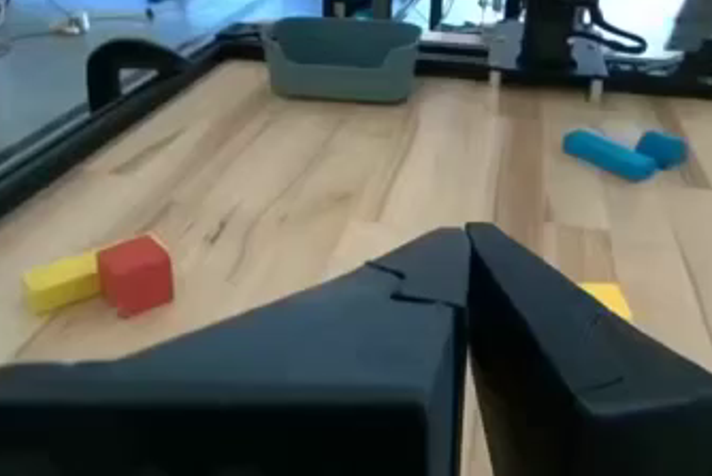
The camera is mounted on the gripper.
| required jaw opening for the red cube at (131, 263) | 37 mm |
